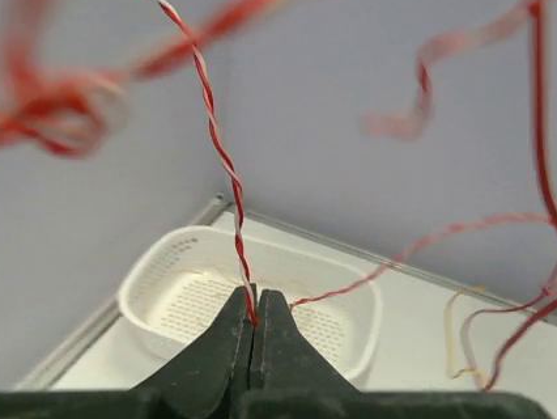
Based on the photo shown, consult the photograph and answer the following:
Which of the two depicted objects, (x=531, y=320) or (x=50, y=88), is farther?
(x=531, y=320)

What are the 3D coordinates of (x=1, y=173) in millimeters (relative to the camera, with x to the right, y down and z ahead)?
(-293, -38, 542)

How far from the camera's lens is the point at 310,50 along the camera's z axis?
876mm

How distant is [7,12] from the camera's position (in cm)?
49.6

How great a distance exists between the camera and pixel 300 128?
95.6cm

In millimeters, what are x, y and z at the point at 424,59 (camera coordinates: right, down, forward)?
(227, -233, 809)

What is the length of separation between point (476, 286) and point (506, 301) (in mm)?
61

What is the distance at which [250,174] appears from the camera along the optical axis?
1052 millimetres

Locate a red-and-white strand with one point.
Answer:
(208, 104)

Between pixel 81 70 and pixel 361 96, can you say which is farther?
pixel 361 96

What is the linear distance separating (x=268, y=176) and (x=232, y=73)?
0.683 ft

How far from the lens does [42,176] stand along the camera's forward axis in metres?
0.598

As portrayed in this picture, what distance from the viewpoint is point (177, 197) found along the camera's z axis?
3.011 ft

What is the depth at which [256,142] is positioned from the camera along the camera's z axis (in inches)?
39.59

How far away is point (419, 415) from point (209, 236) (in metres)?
0.814

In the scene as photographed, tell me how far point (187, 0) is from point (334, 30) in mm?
238

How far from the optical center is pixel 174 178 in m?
0.892

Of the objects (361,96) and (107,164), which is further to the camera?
(361,96)
